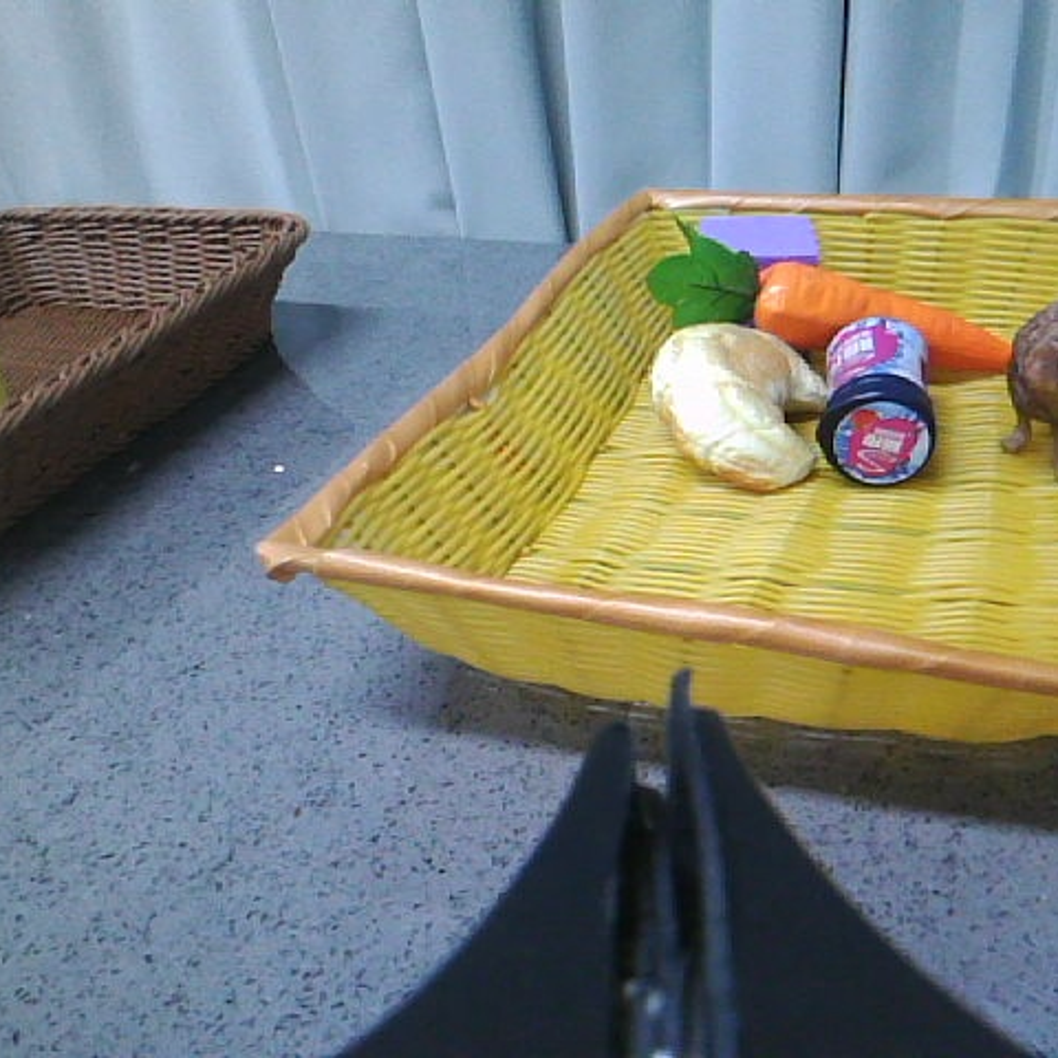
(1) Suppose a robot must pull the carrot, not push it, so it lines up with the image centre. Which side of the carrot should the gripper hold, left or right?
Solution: Left.
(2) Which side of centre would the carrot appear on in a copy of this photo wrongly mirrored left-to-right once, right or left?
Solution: Left.
